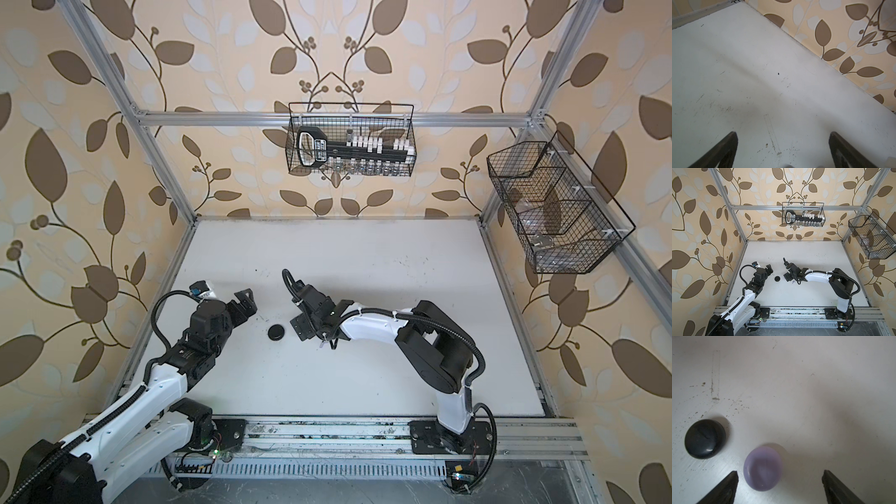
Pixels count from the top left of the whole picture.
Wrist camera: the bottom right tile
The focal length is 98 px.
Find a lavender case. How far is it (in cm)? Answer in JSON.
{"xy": [762, 468], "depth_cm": 11.7}
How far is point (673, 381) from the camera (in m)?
0.158
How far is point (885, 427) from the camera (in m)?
0.149
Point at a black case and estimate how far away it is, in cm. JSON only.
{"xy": [705, 438], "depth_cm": 12.3}
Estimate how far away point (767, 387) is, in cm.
15.8
